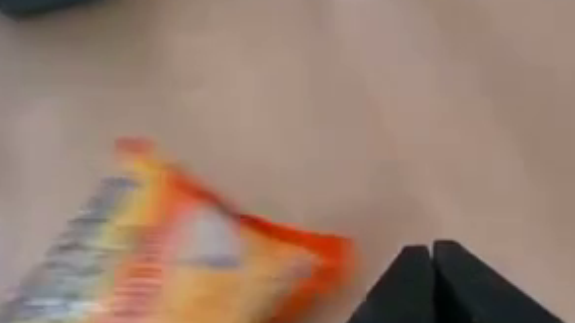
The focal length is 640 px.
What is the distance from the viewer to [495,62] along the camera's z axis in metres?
0.282

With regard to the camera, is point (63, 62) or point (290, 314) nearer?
point (290, 314)

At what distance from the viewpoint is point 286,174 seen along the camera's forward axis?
11.61 inches

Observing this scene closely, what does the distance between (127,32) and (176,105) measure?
0.073 m

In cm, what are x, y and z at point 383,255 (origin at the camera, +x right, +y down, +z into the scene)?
(3.9, 3.8, 25.7)

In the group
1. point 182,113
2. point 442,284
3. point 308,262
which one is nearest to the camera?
point 442,284

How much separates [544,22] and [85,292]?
0.227 m

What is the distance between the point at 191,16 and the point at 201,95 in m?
0.060

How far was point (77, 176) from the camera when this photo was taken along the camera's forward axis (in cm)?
34.3

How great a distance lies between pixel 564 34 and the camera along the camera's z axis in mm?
275

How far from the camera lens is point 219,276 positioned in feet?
0.777

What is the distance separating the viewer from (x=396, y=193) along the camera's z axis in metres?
0.268

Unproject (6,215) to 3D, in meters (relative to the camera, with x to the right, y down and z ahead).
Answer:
(-0.143, 0.028, 0.348)

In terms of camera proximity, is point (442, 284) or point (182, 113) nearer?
point (442, 284)

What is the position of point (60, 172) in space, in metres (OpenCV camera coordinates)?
(-0.117, 0.006, 0.350)

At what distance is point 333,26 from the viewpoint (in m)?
0.329

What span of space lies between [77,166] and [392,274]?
286mm

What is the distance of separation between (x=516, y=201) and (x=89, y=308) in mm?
170

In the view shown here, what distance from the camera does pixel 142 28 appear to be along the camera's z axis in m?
0.384

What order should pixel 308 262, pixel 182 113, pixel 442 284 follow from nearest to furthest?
pixel 442 284 → pixel 308 262 → pixel 182 113

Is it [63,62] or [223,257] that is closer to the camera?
[223,257]

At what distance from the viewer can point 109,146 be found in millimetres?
346

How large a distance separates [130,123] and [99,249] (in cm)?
9.8
